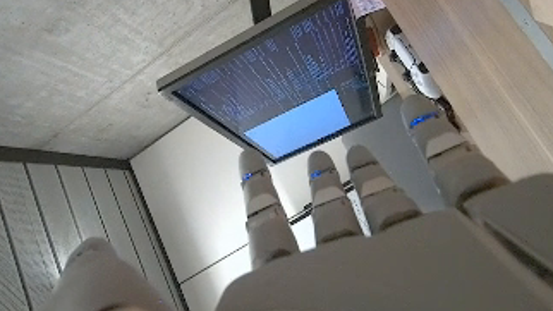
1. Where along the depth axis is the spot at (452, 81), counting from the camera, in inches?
It's roughly 18.0 inches from the lens.
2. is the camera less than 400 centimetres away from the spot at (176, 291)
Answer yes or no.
yes
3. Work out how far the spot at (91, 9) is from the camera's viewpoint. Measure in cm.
Depth: 130.5 centimetres.
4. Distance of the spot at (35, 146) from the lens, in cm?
Roughly 188.1 centimetres from the viewpoint.
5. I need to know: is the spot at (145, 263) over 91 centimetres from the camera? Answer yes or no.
yes
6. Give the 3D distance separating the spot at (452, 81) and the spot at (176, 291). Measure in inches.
approx 88.9 inches
